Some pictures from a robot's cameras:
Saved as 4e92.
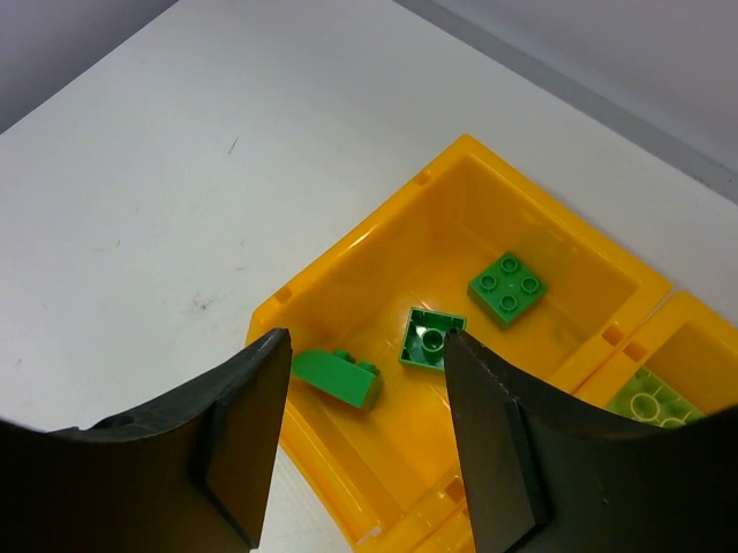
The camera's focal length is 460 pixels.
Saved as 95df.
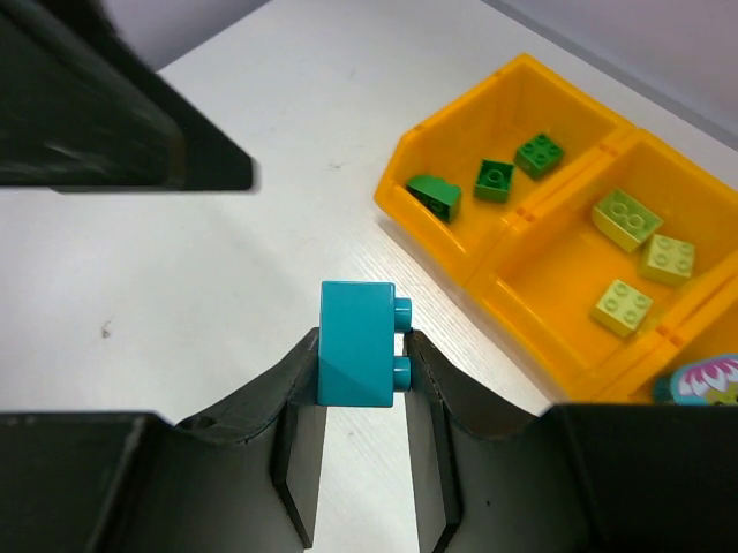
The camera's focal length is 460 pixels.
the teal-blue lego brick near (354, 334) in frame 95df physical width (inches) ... 0.8
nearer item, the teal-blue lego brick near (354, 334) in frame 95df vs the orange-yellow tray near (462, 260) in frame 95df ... teal-blue lego brick
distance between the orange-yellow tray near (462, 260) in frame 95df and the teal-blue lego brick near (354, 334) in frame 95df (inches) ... 10.1
